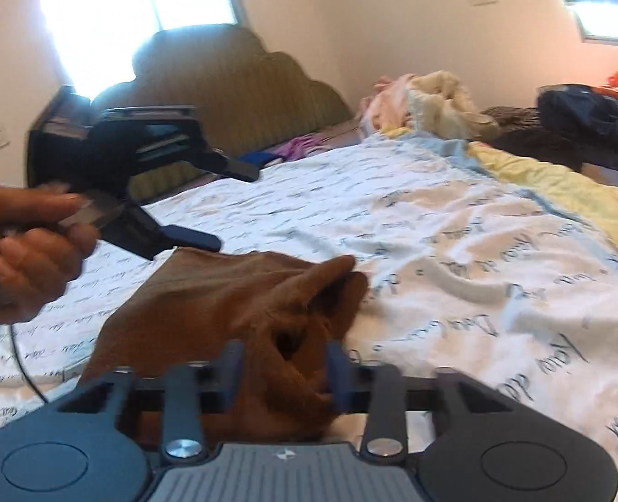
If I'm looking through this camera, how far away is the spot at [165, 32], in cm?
130.5cm.

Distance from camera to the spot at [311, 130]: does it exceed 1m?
Yes.

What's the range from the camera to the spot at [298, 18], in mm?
1992mm.

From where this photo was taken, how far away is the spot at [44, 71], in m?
0.963m.

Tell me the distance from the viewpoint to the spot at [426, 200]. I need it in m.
0.422m.

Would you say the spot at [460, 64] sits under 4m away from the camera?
Yes.

